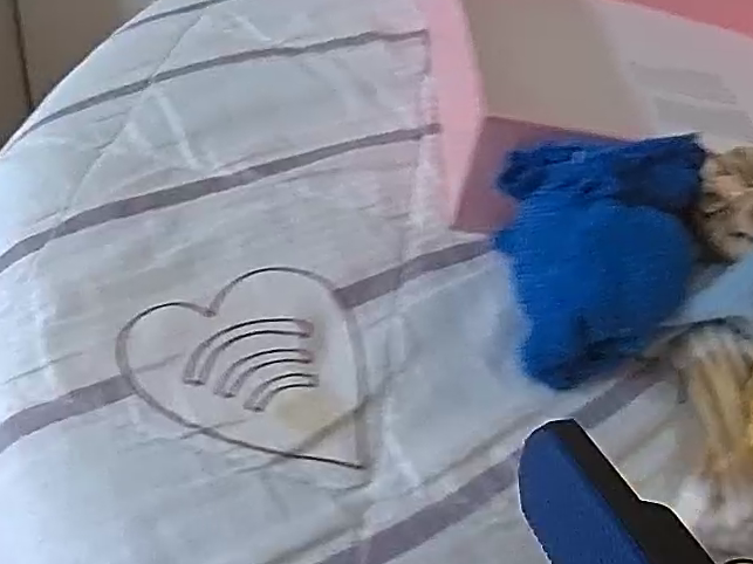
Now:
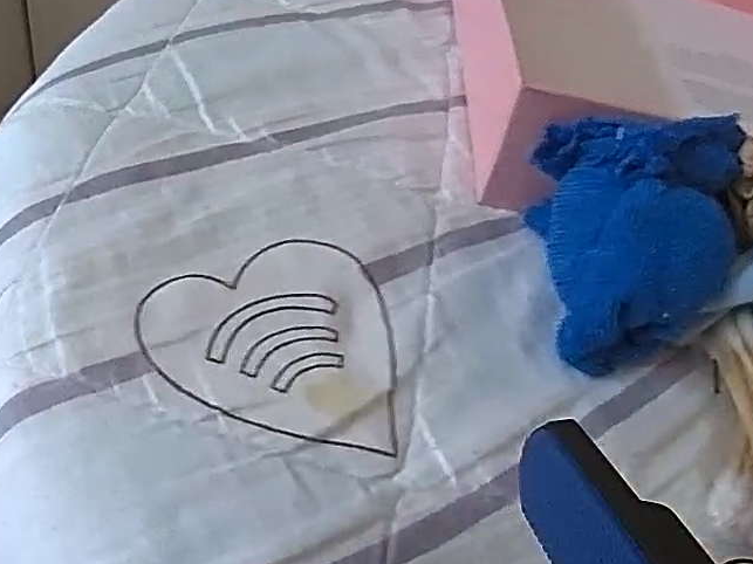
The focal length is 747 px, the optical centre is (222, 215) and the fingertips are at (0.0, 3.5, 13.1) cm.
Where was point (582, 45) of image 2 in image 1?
[550, 70]
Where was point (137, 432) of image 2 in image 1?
[122, 449]
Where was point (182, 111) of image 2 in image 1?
[163, 147]
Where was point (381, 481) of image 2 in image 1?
[350, 492]
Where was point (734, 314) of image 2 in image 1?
[698, 327]
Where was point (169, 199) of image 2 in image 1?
[151, 232]
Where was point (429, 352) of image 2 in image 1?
[397, 371]
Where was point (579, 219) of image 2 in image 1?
[541, 240]
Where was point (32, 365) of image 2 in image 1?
[24, 390]
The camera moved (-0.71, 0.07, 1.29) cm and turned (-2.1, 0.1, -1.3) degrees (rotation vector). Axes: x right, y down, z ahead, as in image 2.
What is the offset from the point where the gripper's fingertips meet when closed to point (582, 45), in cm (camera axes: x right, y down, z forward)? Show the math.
Match in image 1: (550, 70)
Lens distortion: too large to triangulate
Depth by eye ≈ 30.6 cm
Right of the camera ≈ 16.5 cm
Down from the camera ≈ -7.8 cm
From the fingertips = (right, down, depth) - fingertips = (16.5, -7.8, 30.6) - (0.0, 3.5, 13.1) = (16.5, -11.3, 17.5) cm
Between the fingers? no
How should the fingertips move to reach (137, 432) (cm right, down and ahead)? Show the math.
Match in image 1: (122, 449)
Lens distortion: too large to triangulate
Depth by eye ≈ 17.3 cm
Right of the camera ≈ -2.0 cm
Down from the camera ≈ 5.2 cm
From the fingertips = (right, down, depth) - fingertips = (-2.0, 5.2, 17.3) - (0.0, 3.5, 13.1) = (-2.0, 1.7, 4.2) cm
Between the fingers? no
